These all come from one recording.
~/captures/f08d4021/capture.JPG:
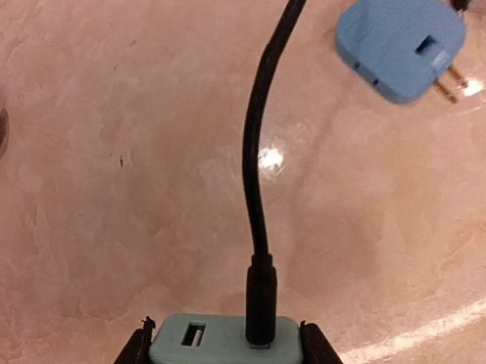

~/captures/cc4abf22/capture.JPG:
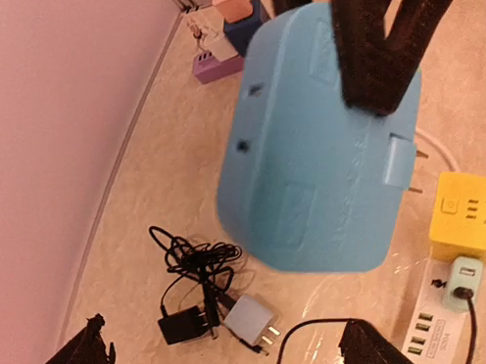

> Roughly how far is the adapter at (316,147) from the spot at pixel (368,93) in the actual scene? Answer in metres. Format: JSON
{"result_m": 0.018}
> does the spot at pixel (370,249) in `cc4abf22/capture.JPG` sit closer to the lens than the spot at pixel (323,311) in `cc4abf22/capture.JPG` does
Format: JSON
{"result": true}
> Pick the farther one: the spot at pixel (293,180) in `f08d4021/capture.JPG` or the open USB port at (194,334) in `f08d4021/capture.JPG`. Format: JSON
{"result": "spot at pixel (293,180) in `f08d4021/capture.JPG`"}
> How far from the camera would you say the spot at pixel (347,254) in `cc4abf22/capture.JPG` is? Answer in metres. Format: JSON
{"result_m": 0.086}
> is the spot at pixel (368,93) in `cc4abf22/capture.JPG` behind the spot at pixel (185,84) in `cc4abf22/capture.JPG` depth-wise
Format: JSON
{"result": false}
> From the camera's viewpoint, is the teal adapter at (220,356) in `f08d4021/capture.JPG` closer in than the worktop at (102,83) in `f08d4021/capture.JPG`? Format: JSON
{"result": true}
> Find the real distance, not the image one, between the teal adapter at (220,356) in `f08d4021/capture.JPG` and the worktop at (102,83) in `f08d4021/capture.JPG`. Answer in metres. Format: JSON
{"result_m": 0.173}
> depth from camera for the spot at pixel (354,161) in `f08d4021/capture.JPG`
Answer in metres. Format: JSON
{"result_m": 0.166}
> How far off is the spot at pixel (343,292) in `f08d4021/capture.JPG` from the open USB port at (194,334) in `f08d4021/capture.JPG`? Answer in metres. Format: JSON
{"result_m": 0.100}
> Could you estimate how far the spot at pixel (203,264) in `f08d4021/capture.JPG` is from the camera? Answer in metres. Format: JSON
{"result_m": 0.175}
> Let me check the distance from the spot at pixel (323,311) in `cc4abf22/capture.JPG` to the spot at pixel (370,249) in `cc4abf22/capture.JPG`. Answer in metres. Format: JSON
{"result_m": 0.279}
